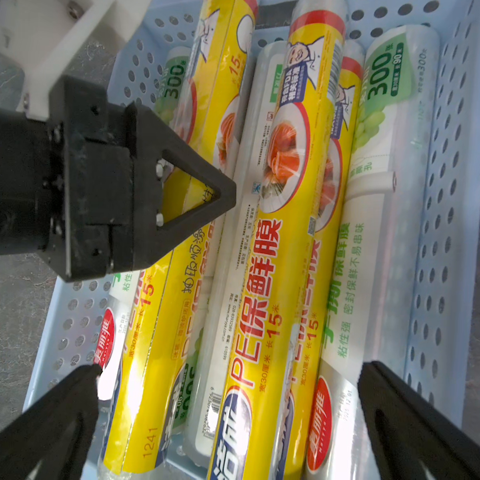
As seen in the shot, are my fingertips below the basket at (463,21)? Yes
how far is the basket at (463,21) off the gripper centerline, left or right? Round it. Right: 0.14 metres
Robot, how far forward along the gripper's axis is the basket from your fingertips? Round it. Around 0.14 metres
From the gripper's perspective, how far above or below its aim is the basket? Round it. Up: 0.12 metres
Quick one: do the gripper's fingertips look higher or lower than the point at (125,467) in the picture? Higher
